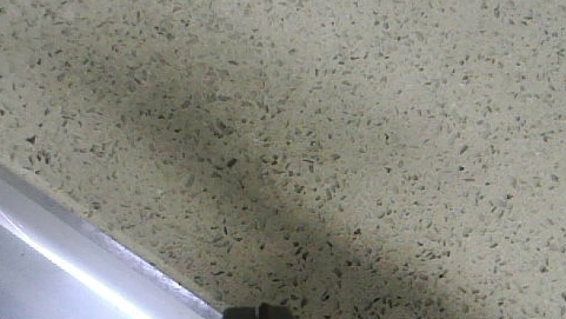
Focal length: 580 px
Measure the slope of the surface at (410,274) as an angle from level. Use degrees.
0

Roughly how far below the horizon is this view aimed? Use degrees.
63

